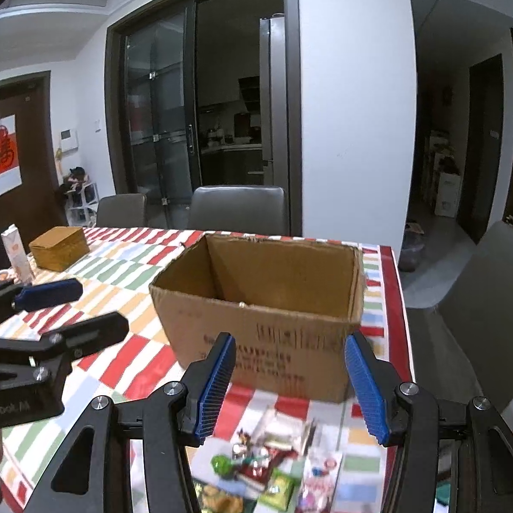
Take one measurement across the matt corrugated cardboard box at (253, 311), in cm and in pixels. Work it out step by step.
Actual span ≈ 19.7 cm
Edge pixels: (245, 384), (263, 238)
Apparent span = √((263 − 245)² + (384 − 238)²) = 147 px
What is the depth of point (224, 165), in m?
3.47
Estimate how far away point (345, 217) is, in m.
1.44
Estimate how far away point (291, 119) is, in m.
1.22
